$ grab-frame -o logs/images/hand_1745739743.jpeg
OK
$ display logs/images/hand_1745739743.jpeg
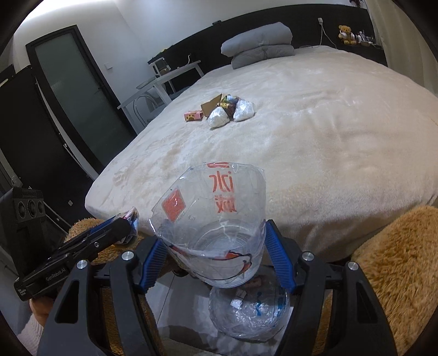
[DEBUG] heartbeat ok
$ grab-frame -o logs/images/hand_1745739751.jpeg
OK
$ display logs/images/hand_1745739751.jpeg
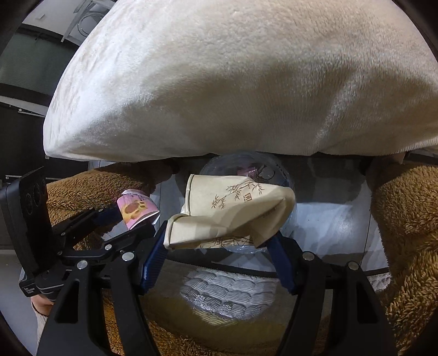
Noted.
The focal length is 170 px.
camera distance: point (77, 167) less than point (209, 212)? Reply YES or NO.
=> NO
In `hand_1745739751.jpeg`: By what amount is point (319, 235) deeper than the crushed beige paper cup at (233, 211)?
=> about 309 mm
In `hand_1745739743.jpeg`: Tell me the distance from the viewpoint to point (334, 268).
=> about 64 mm
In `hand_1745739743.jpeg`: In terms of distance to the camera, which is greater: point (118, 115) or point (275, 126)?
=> point (118, 115)
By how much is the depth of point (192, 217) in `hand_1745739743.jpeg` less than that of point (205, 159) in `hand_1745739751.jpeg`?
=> 463 mm
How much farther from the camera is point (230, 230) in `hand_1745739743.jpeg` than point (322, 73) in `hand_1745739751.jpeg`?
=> 70 mm
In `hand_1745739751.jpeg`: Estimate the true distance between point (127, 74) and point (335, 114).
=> about 161 mm
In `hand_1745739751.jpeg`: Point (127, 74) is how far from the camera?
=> about 101 mm
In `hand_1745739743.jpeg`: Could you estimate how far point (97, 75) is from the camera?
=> about 1153 mm
